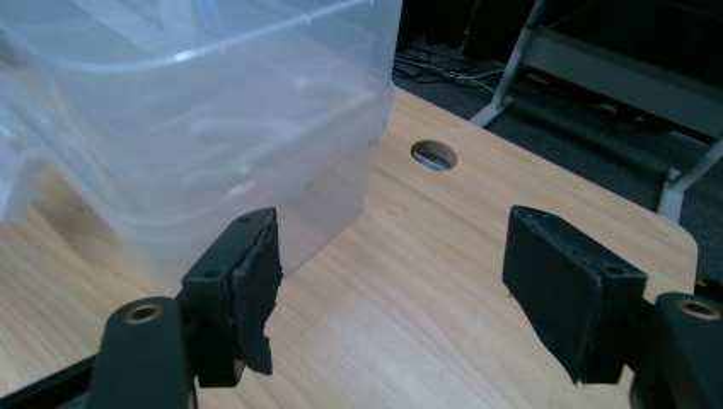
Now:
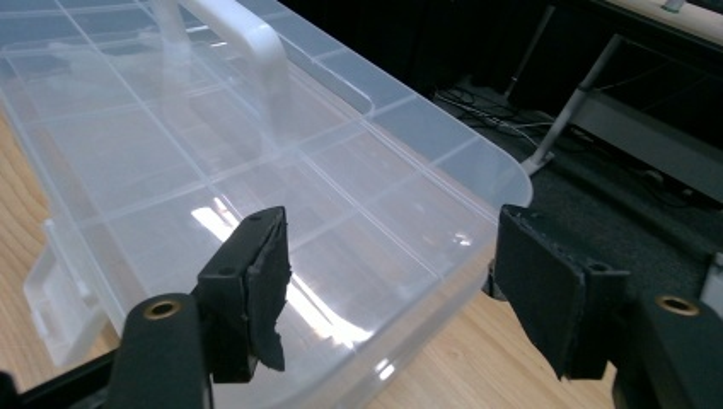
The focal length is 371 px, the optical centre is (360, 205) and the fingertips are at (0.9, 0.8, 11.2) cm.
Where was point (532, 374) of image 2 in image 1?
[467, 220]
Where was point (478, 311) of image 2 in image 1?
[415, 179]
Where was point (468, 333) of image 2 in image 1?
[406, 195]
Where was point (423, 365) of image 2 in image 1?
[365, 223]
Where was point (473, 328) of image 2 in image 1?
[411, 191]
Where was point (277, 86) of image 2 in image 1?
out of view
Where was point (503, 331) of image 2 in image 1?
[440, 192]
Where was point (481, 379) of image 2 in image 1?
[420, 227]
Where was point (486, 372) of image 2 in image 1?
[424, 222]
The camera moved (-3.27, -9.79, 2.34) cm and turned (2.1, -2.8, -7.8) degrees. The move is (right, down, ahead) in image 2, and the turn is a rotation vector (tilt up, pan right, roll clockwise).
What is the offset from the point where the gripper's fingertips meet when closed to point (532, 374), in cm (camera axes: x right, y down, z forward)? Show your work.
In image 1: (467, 220)
Lens distortion: small
With the camera's turn undone = (467, 220) rotated by (-2.1, 2.8, 7.8) degrees = (483, 250)
Shift in y = 250 - 374 = -124 px
Pixels from centre = 250 - 205 = 45 px
Depth = (focal length · move down - pixels from centre · move ahead) / shift = (371 · (-9.79) - 45 · 2.34) / (-124) = (-3632.09 - 105.3) / (-124) = -3737.39 / (-124) = 30.1 cm
Right of the camera ≈ 14.2 cm
Down from the camera ≈ 13.8 cm
From the fingertips = (right, down, depth) - fingertips = (14.2, 13.8, 30.1) - (0.9, 0.8, 11.2) = (13.3, 13.0, 18.9) cm
Between the fingers? no
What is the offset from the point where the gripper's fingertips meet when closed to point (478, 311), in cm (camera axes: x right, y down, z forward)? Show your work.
In image 1: (415, 179)
Lens distortion: small
With the camera's turn undone = (415, 179) rotated by (-2.1, 2.8, 7.8) degrees = (436, 201)
Shift in y = 201 - 311 = -110 px
Pixels from centre = 201 - 205 = -4 px
Depth = (focal length · move down - pixels from centre · move ahead) / shift = (371 · (-9.79) - (-4) · 2.34) / (-110) = (-3632.09 - (-9.36)) / (-110) = -3622.73 / (-110) = 32.9 cm
Right of the camera = (x - centre x) · depth / focal length = (478 - 360) · 32.9 / 371 = 10.5 cm
Down from the camera = (y - centre y) · depth / focal length = (311 - 205) · 32.9 / 371 = 9.4 cm
From the fingertips = (right, down, depth) - fingertips = (10.5, 9.4, 32.9) - (0.9, 0.8, 11.2) = (9.6, 8.6, 21.7) cm
Between the fingers? no
